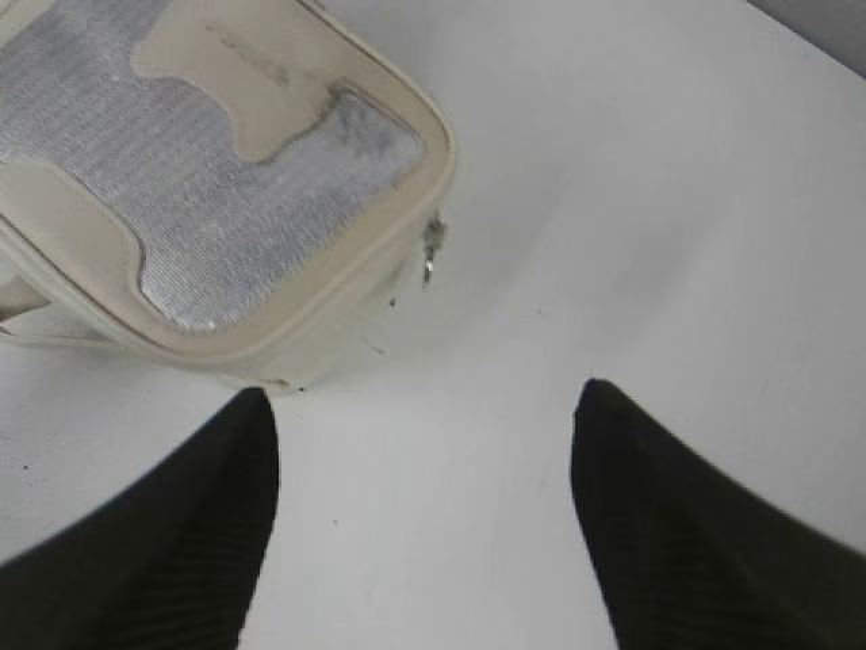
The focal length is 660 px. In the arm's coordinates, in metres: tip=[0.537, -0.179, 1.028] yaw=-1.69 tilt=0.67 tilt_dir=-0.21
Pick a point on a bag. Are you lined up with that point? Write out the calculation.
Bag: at (226, 179)
Where the gripper would land if lowered vertically: (389, 455)
Offset right in the image ≈ -0.061 m
Offset up in the image ≈ 0.092 m
Image right, in the arm's axes = (cos(yaw), sin(yaw)) = (cos(-1.69), sin(-1.69)) = (-0.119, -0.993)
Image up, in the arm's axes = (-sin(yaw), cos(yaw)) = (0.993, -0.119)
Move = offset right * image right + offset up * image up = -0.061 * (-0.119, -0.993) + 0.092 * (0.993, -0.119) = (0.099, 0.050) m
Target = tip + move = (0.537, -0.179) + (0.099, 0.050) = (0.636, -0.129) m
Length of the move = sqrt(0.099^2 + 0.050^2) = 0.111 m
Lined up (within 0.02 m)? 0.111 >= 0.02, so no
